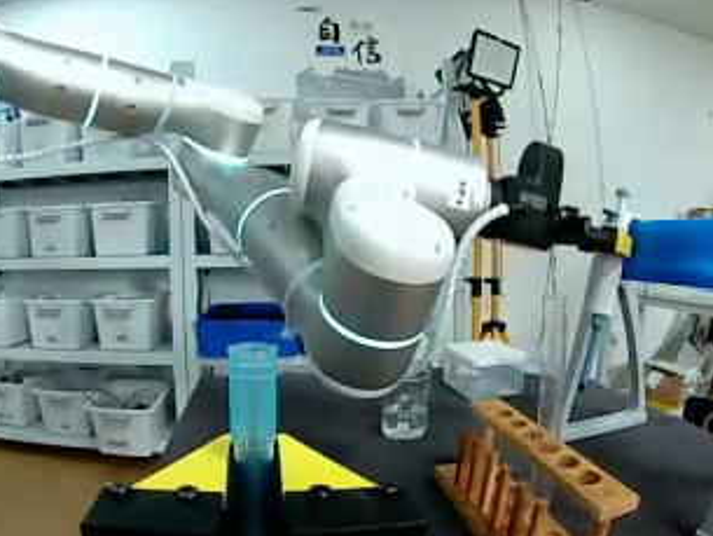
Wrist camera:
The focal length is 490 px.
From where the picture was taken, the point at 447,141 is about 213 centimetres away.
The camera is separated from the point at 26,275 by 224 centimetres.
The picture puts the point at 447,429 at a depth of 63 centimetres.
